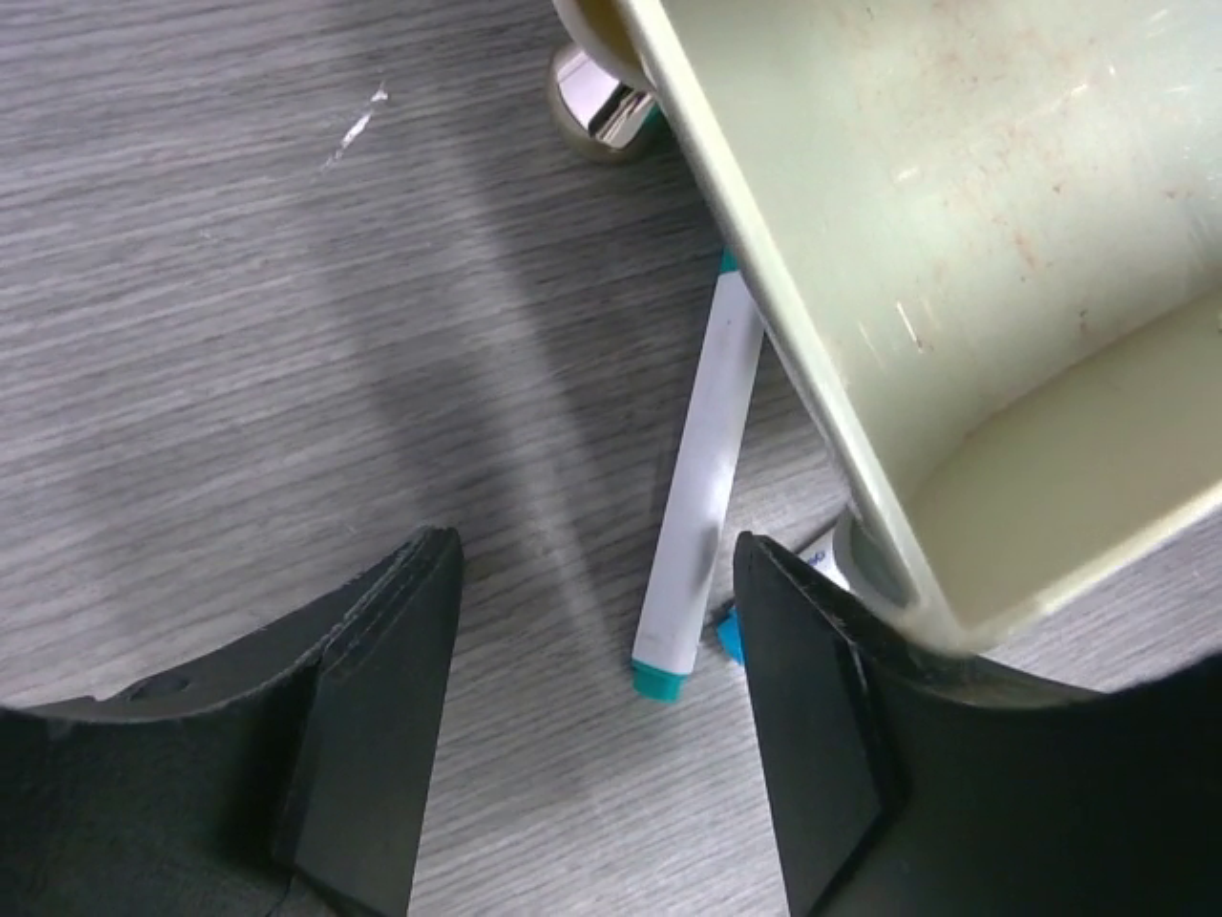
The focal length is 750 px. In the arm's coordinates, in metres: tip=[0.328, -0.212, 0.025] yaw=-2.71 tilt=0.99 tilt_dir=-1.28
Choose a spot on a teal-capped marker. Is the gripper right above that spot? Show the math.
Teal-capped marker: pixel (680, 577)
Going straight down, the gripper lands at: (585, 553)
Gap right in the image ~ 0.021 m
Gap up in the image ~ -0.005 m
Image right, in the arm's axes = (cos(yaw), sin(yaw)) = (cos(-2.71), sin(-2.71)) = (-0.908, -0.418)
Image up, in the arm's axes = (-sin(yaw), cos(yaw)) = (0.418, -0.908)
Move = gap right * image right + gap up * image up = 0.021 * (-0.908, -0.418) + (-0.005) * (0.418, -0.908) = (-0.021, -0.004) m
Target = tip + move = (0.328, -0.212) + (-0.021, -0.004) = (0.307, -0.216) m
Length of the move = sqrt((-0.021)**2 + (-0.004)**2) = 0.021 m
Lined up (within 0.02 m)? 0.021 >= 0.02, so no
